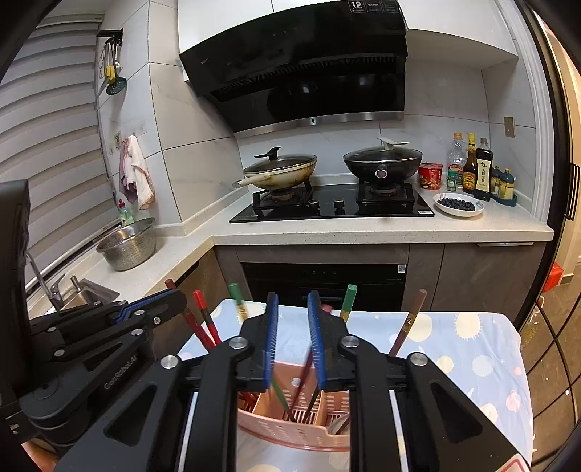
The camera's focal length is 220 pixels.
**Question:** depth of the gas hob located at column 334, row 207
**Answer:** about 77.2 centimetres

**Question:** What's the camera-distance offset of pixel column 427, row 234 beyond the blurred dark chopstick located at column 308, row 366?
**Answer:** about 36.2 centimetres

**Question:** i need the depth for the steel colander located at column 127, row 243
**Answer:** about 61.5 centimetres

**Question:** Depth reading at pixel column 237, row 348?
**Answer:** about 7.6 centimetres

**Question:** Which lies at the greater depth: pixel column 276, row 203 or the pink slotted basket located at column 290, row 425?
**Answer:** pixel column 276, row 203

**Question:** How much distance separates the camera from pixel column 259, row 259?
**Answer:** about 79.0 centimetres

